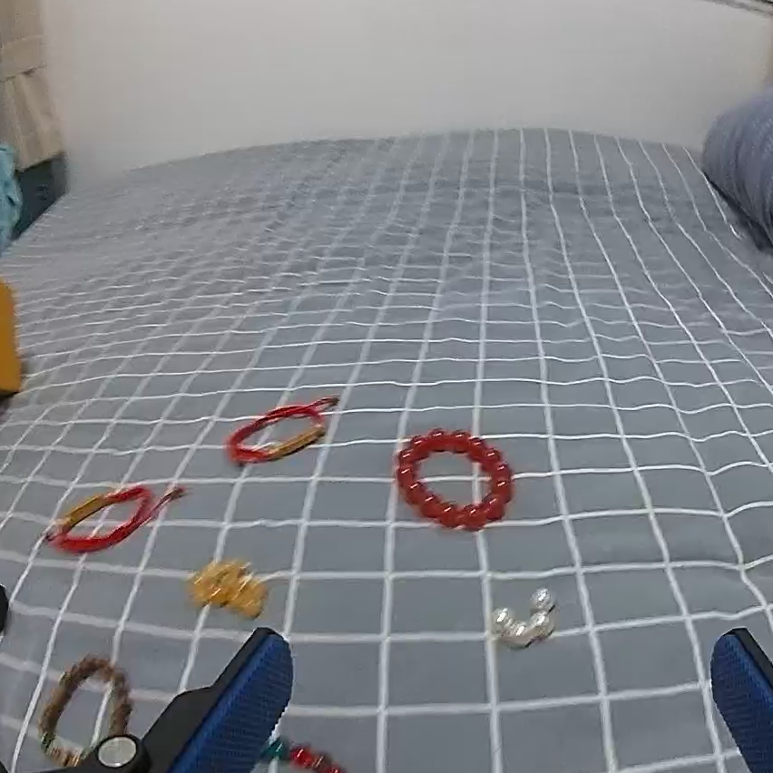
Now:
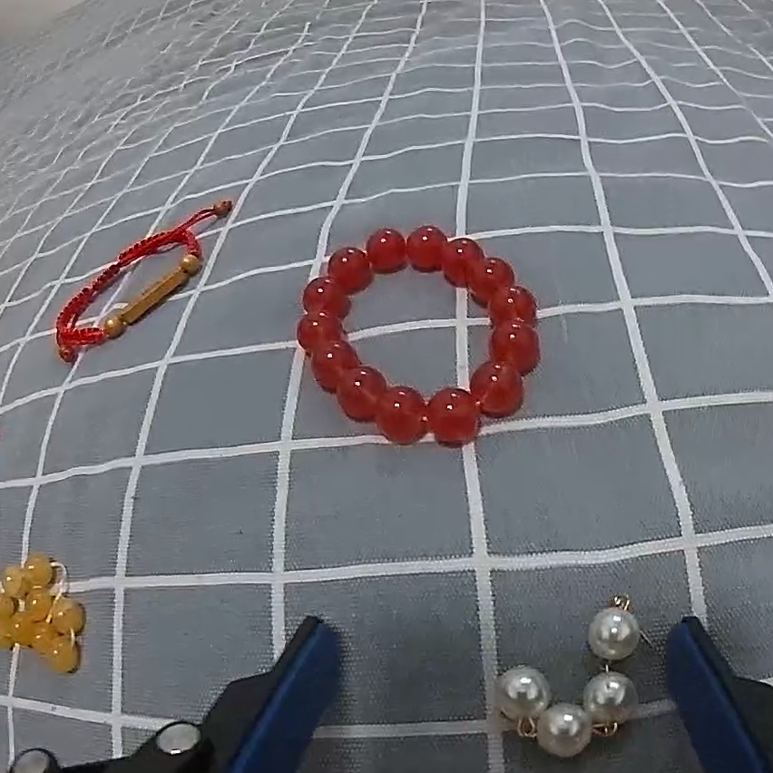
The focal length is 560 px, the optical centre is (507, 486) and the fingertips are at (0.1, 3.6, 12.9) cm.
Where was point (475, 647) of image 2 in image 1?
[480, 604]
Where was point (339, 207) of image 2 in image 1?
[408, 412]
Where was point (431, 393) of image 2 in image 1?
[462, 507]
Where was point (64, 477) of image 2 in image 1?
[251, 525]
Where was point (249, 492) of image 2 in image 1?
[371, 541]
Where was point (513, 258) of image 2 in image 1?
[502, 449]
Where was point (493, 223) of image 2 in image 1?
[492, 431]
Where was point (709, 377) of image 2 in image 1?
[594, 504]
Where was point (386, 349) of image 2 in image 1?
[439, 487]
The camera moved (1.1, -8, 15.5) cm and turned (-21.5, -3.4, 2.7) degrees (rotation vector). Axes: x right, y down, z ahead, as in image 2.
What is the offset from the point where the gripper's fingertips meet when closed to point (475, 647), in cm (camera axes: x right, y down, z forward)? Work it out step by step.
Same point in image 1: (480, 604)
Lens distortion: small
Without the rotation = (480, 604) rotated by (21.5, 3.4, -2.7) degrees = (514, 392)
Disparity in y = 392 - 647 = -255 px
Pixels from centre = 392 - 486 = -94 px
Depth = (focal length * move down - pixels from centre * move ahead) / disparity = (560 * (-8) - (-94) * 15.5) / (-255) = (-4480 - (-1457)) / (-255) = -3023 / (-255) = 11.9 cm
Right of the camera = (x - centre x) * depth / focal length = (475 - 507) * 11.9 / 560 = -0.7 cm
Down from the camera = (y - centre y) * depth / focal length = (647 - 486) * 11.9 / 560 = 3.4 cm
Offset = (right, down, depth) - fingertips = (-0.7, 3.4, 11.9) - (0.1, 3.6, 12.9) = (-0.8, -0.2, -1.0) cm
Would the fingertips close on that exact spot? yes
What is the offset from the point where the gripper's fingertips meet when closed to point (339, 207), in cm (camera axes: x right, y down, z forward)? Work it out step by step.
Same point in image 1: (408, 412)
Lens distortion: too large to triangulate
Estimated depth ≈ 19.0 cm
Right of the camera ≈ -6.5 cm
Down from the camera ≈ -10.8 cm
Offset = (right, down, depth) - fingertips = (-6.5, -10.8, 19.0) - (0.1, 3.6, 12.9) = (-6.6, -14.4, 6.1) cm
Would the fingertips close on that exact spot? no
